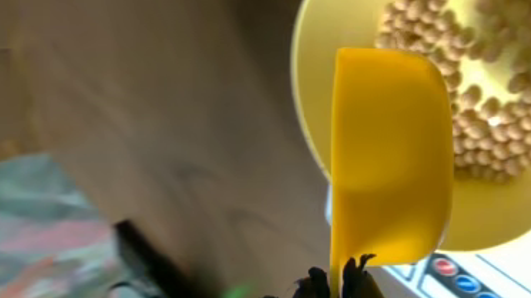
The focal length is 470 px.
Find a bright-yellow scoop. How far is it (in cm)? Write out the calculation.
Pixel: (391, 147)
Edge pixels: (391, 50), (391, 263)
Span in pixels = 263 - 50 = 213 px
Physical span ≈ 5.1 cm
Depth = focal length * physical span / span in pixels = 470 * 5.1 / 213 = 11.3 cm
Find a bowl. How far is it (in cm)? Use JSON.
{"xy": [500, 210], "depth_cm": 17.3}
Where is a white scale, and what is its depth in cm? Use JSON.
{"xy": [508, 293], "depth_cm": 23.3}
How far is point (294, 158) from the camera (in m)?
0.35
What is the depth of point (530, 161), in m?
0.18
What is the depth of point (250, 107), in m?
0.37
